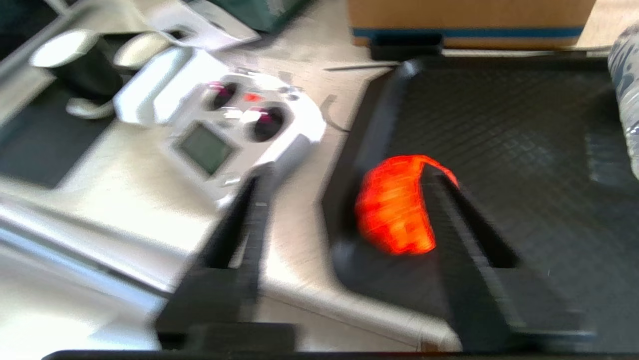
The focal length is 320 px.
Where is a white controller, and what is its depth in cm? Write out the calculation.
Location: (247, 121)
Endpoints: (192, 182), (288, 84)
Size in pixels = √((288 - 192)² + (182 - 84)²) = 137 px
True size ≈ 15.8 cm
Depth = focal length · true size / size in pixels = 320 · 15.8 / 137 = 36.9 cm
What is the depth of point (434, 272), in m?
0.279
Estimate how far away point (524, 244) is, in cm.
26.9
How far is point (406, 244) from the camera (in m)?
0.272
